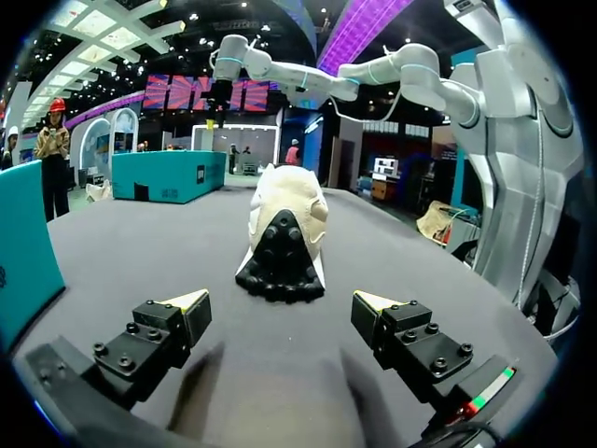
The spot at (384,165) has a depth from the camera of 5.28 m.
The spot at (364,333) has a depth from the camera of 0.09 m.
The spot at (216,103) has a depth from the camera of 0.56 m.
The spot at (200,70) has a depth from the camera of 3.97 m.
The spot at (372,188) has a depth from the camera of 5.49 m.
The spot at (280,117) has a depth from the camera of 5.77 m.
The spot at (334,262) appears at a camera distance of 0.26 m.
